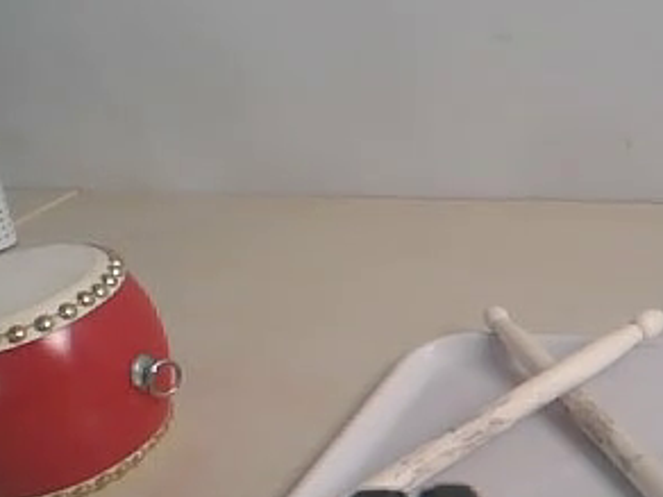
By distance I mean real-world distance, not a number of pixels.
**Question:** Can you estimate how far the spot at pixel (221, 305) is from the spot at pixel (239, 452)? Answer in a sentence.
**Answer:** The vector from the spot at pixel (239, 452) to the spot at pixel (221, 305) has a length of 20.4 cm.

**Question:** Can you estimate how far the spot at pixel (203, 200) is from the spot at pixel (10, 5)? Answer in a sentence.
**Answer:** The vector from the spot at pixel (10, 5) to the spot at pixel (203, 200) has a length of 26.1 cm.

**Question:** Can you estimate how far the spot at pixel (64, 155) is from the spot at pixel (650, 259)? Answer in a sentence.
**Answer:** The vector from the spot at pixel (650, 259) to the spot at pixel (64, 155) has a length of 65.3 cm.

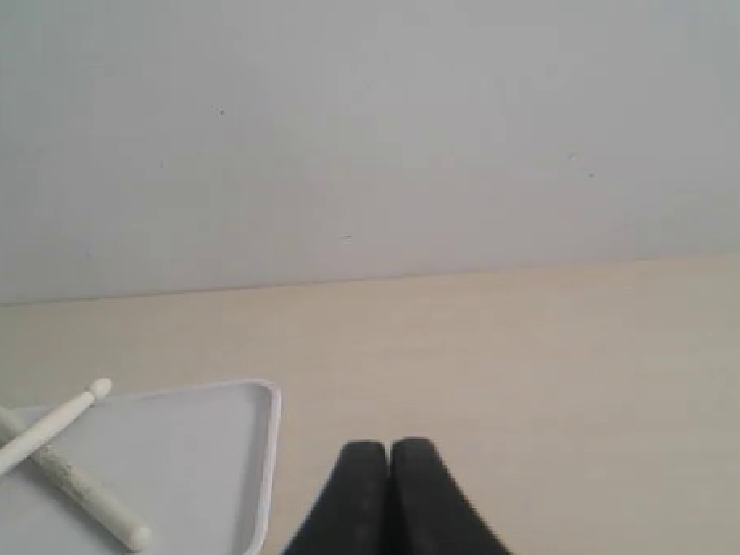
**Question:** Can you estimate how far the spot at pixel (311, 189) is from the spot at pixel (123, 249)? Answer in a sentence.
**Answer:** The vector from the spot at pixel (123, 249) to the spot at pixel (311, 189) has a length of 18.9 cm.

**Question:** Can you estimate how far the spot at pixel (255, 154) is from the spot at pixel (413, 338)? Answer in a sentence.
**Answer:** The vector from the spot at pixel (413, 338) to the spot at pixel (255, 154) has a length of 21.1 cm.

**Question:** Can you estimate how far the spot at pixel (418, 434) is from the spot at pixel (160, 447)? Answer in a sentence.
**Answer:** The vector from the spot at pixel (160, 447) to the spot at pixel (418, 434) has a length of 16.7 cm.

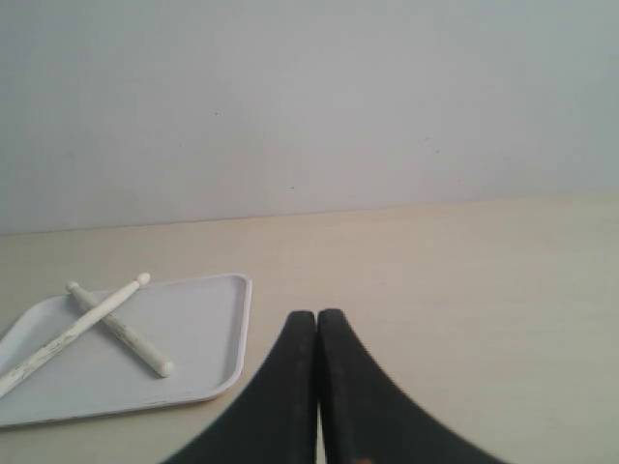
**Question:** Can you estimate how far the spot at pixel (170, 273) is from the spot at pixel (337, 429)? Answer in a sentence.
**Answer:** The vector from the spot at pixel (337, 429) to the spot at pixel (170, 273) has a length of 56.8 cm.

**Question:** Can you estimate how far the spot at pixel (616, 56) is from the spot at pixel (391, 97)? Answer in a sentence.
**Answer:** The vector from the spot at pixel (391, 97) to the spot at pixel (616, 56) has a length of 27.3 cm.

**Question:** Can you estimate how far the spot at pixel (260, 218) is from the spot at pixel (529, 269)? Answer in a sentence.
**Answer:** The vector from the spot at pixel (529, 269) to the spot at pixel (260, 218) has a length of 37.7 cm.

